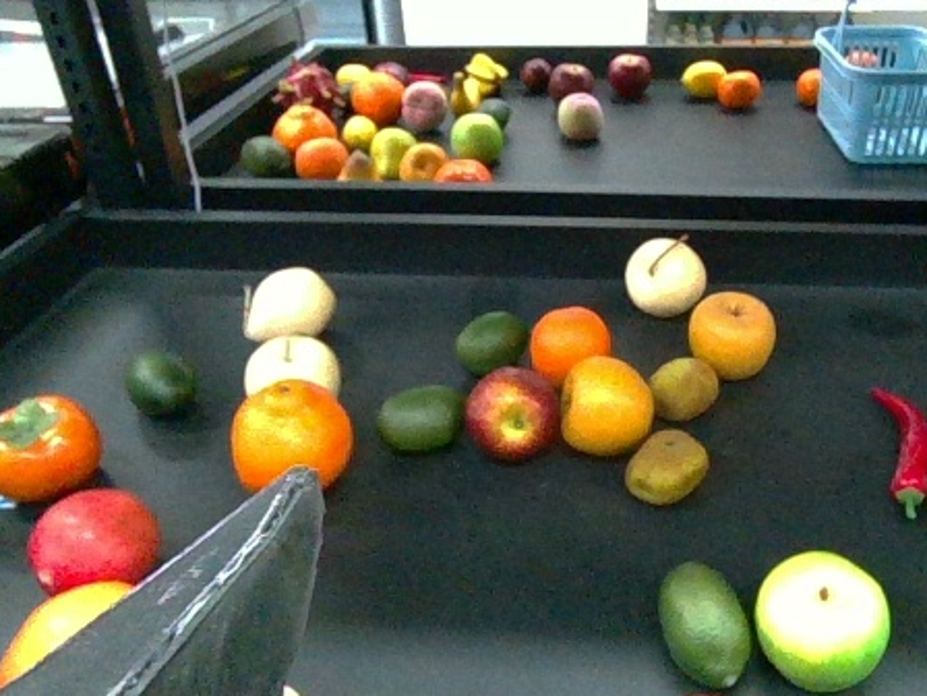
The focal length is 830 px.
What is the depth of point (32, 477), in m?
0.648
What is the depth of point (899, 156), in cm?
139.6
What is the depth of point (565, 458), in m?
0.724
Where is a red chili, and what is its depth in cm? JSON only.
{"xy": [905, 448], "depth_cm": 69.8}
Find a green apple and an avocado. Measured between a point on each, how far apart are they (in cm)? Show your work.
Green apple: at (822, 622), depth ~ 50.7 cm
Avocado: at (704, 622), depth ~ 52.4 cm
Gap across the image ~ 7.1 cm
Depth gap = 52.4 - 50.7 = 1.7 cm
Straight-line distance = sqrt(gap across the image**2 + depth gap**2) = sqrt(7.1**2 + 1.7**2) = 7.3 cm
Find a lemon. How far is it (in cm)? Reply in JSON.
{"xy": [704, 77], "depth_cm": 172.2}
